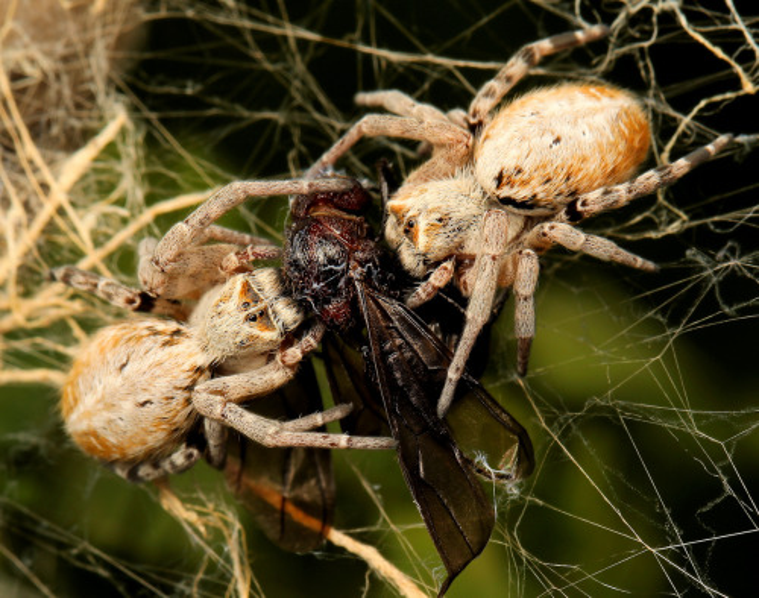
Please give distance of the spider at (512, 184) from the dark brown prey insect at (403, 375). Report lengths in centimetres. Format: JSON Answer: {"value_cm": 0.8}
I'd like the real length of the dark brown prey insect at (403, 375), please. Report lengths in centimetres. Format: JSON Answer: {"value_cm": 1.3}
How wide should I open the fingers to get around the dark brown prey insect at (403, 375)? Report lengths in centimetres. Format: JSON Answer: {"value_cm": 0.4}
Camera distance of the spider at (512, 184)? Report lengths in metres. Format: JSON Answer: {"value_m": 0.039}
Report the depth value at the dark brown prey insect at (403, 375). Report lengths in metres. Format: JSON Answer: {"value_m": 0.038}
